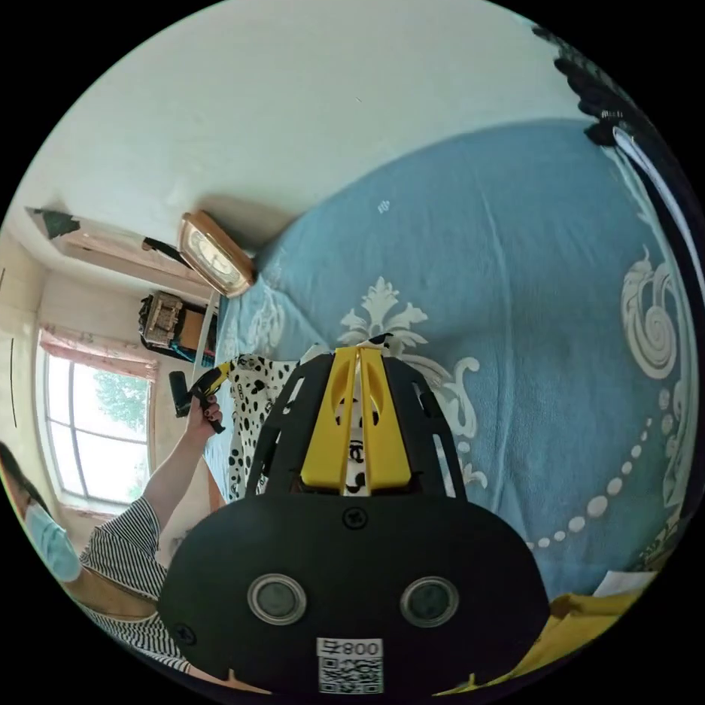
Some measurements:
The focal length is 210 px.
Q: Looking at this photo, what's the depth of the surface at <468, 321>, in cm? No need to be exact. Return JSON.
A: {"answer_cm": 18}
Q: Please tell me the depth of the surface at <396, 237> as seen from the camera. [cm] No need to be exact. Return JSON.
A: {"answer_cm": 25}
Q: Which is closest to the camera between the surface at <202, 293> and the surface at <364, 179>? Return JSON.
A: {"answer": "surface at <364, 179>"}
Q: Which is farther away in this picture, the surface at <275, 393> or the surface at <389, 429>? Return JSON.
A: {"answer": "surface at <275, 393>"}
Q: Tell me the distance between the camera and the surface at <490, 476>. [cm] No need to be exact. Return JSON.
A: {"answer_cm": 13}
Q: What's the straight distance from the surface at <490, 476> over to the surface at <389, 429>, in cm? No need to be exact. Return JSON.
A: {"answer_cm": 14}
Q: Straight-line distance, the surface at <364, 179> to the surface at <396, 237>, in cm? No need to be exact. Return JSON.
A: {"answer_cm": 21}
